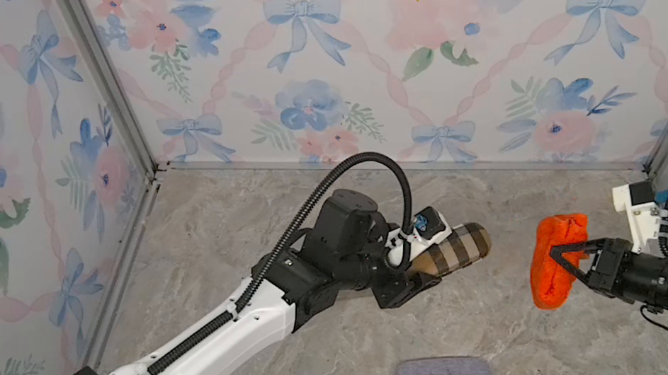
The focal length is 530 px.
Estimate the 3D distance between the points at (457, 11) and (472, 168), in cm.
38.0
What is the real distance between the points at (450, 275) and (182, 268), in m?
0.574
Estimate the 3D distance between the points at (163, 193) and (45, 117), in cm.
33.6
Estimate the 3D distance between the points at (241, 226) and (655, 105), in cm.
92.6
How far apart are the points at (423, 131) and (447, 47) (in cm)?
21.6
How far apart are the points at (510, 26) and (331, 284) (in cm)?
67.9
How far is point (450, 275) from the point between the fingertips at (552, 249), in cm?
14.7
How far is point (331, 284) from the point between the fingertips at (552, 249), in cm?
30.7
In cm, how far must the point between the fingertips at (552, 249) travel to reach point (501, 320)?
32.5
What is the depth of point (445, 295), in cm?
102.2
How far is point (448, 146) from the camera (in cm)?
123.5
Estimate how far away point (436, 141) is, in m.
1.228
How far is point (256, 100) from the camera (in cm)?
113.5
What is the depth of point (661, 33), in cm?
101.0
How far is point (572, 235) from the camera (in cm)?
68.2
